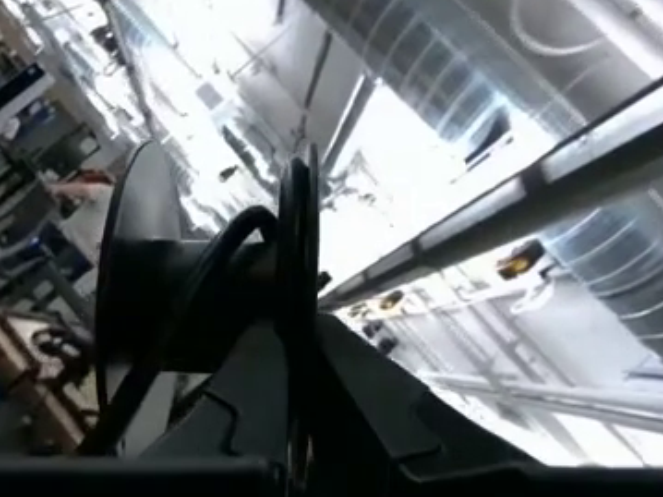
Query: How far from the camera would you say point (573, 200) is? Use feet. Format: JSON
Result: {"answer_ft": 6.5}
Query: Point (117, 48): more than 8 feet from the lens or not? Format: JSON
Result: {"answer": true}
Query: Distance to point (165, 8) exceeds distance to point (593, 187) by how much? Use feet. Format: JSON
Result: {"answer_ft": 11.2}
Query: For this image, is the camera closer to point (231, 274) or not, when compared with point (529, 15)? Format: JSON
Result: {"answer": true}
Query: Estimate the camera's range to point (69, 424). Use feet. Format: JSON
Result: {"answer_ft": 6.8}
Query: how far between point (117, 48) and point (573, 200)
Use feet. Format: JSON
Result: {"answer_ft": 16.0}
